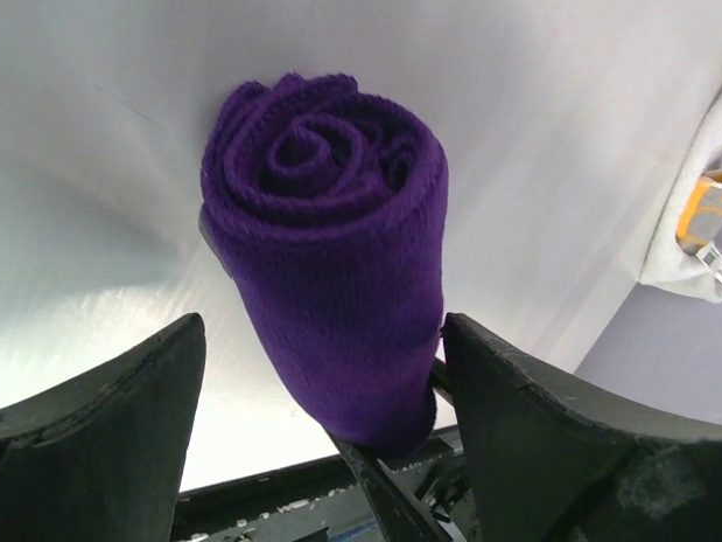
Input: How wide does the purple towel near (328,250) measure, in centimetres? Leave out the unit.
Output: 5.4
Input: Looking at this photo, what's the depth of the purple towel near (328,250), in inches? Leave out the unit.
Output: 4.0
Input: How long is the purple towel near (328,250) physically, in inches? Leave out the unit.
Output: 4.2
